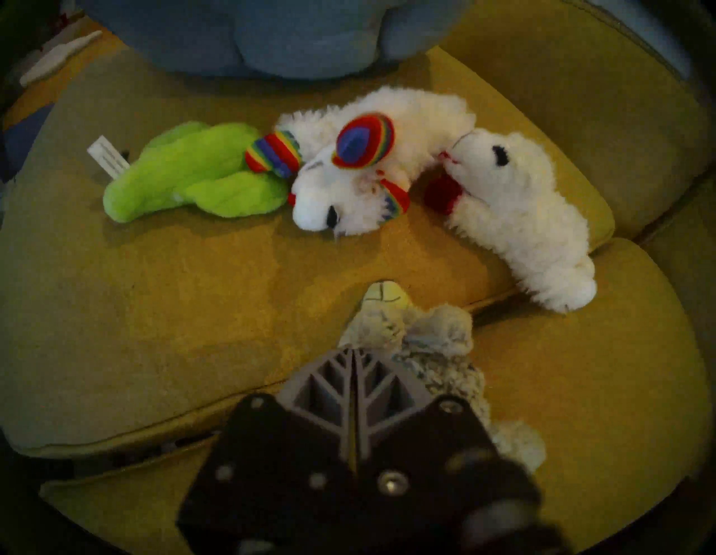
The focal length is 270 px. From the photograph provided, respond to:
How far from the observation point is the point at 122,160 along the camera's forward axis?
0.472 feet

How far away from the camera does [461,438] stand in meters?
0.061

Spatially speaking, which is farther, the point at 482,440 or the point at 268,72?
the point at 268,72

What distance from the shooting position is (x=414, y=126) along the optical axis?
150mm

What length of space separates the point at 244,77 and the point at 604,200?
0.445m

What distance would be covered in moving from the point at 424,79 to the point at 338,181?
261 millimetres

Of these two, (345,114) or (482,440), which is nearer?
(482,440)

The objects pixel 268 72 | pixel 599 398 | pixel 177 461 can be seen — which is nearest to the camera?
pixel 177 461

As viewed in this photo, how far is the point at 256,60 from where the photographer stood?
0.205 metres

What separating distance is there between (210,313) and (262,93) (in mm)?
212

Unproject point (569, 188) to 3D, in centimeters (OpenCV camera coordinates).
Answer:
(24.9, -10.0, 27.8)

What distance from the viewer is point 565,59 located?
319 millimetres

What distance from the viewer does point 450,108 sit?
0.566 ft

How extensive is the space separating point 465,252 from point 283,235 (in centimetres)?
13.7

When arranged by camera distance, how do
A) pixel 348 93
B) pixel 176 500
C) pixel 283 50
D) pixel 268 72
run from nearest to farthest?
1. pixel 176 500
2. pixel 283 50
3. pixel 268 72
4. pixel 348 93

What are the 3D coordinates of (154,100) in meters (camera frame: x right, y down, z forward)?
(-0.187, -0.164, 0.215)

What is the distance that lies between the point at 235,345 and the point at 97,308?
85 mm

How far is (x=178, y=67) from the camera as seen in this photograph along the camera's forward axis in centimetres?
20.0

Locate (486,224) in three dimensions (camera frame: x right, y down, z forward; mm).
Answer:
(94, -36, 187)

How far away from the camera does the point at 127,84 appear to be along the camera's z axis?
229mm

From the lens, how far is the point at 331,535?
0.039 metres

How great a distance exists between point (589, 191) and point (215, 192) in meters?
0.403

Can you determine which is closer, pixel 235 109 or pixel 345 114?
pixel 345 114
